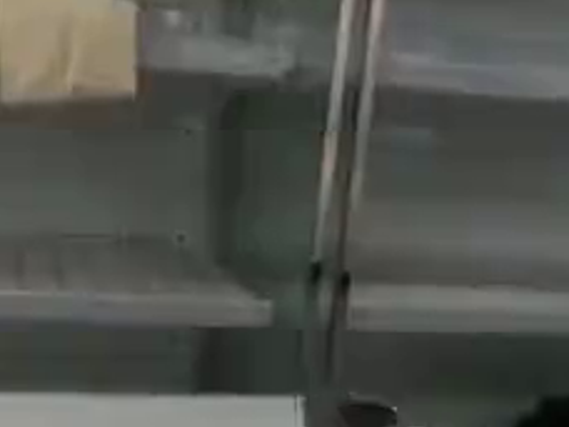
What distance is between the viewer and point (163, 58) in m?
1.183

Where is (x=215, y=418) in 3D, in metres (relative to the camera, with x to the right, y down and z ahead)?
(-0.053, 0.154, 0.619)

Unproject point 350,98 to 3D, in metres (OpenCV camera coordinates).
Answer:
(0.082, -0.153, 1.152)

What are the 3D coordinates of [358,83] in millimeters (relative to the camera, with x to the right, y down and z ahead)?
(92, -172, 1149)

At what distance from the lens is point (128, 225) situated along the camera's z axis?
5.116ft

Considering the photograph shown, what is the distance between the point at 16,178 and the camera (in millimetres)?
1482

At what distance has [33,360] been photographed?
1.511 metres

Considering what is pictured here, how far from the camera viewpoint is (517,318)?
1.433 meters

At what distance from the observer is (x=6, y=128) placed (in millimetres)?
1465

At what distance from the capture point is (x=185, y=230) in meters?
1.593

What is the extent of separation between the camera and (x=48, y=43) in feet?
3.607

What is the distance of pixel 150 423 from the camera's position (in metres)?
0.590
